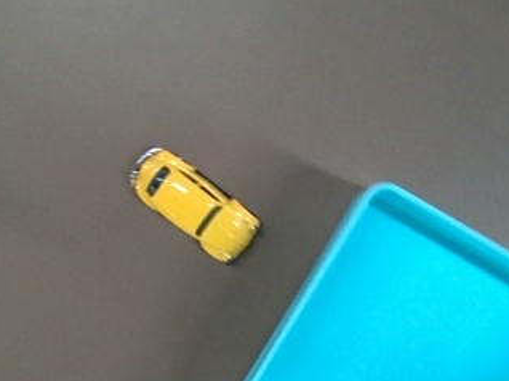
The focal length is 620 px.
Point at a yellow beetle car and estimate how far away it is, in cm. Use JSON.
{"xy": [167, 183], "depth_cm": 48.5}
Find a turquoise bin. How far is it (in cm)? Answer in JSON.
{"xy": [431, 364], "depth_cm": 52.1}
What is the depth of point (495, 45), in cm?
47.5
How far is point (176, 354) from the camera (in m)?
0.541
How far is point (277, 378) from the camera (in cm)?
53.5
